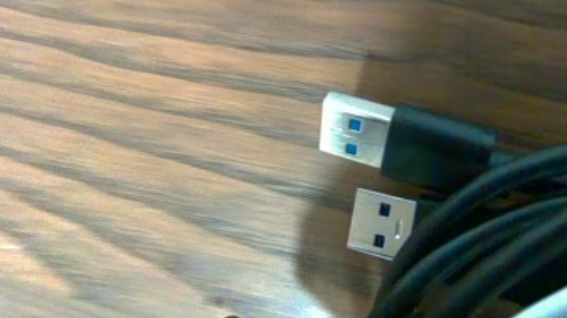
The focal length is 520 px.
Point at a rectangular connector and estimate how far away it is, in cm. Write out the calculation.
Location: (382, 225)
Edge pixels: (374, 256), (388, 195)
Size in pixels = sqrt((388 - 374)^2 + (256 - 195)^2) = 63 px
Real size ≈ 1.3 cm
Distance from the camera = focal length * real size / size in pixels = 520 * 1.3 / 63 = 10.7 cm
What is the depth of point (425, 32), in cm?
9.8
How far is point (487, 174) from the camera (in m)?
0.089
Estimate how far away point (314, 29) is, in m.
0.105
